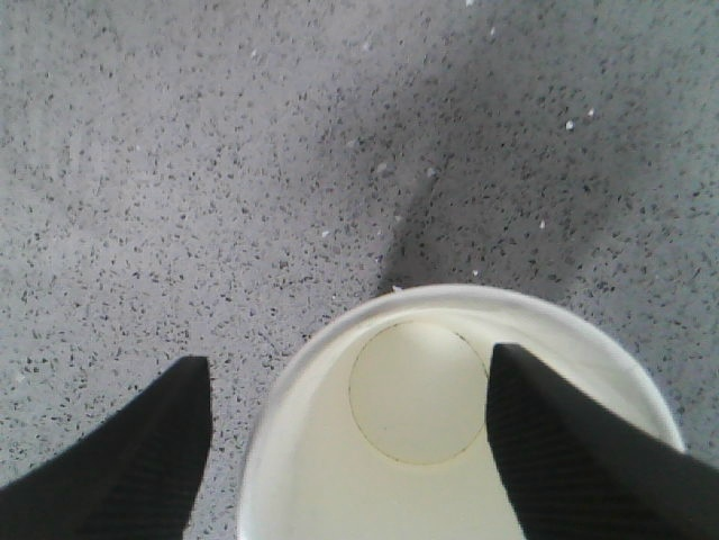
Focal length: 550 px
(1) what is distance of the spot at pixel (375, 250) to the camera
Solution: ~0.240 metres
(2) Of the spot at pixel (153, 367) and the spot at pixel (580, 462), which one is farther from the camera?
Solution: The spot at pixel (153, 367)
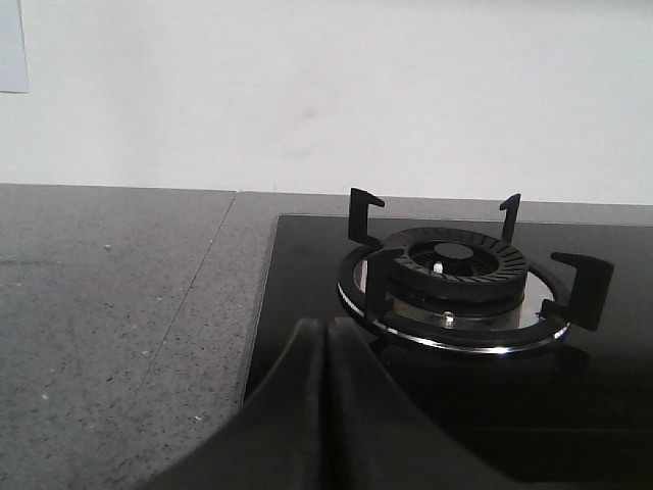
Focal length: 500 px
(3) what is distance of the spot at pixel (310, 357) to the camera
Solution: ~0.096 metres
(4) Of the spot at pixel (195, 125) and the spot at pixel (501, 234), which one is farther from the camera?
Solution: The spot at pixel (195, 125)
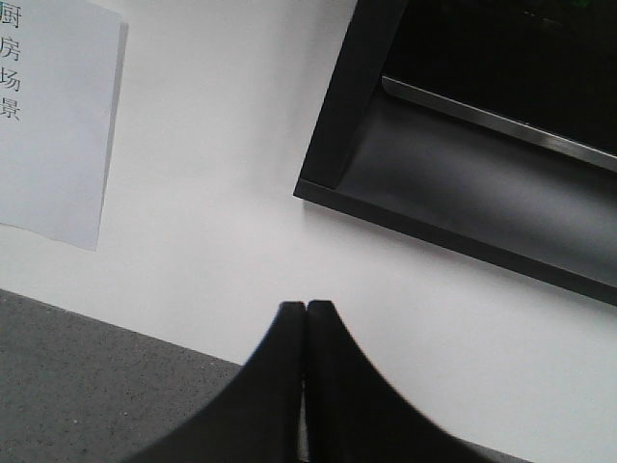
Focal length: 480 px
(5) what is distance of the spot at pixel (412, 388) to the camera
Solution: ~0.634 metres
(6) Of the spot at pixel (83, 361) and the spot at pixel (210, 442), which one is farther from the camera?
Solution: The spot at pixel (83, 361)
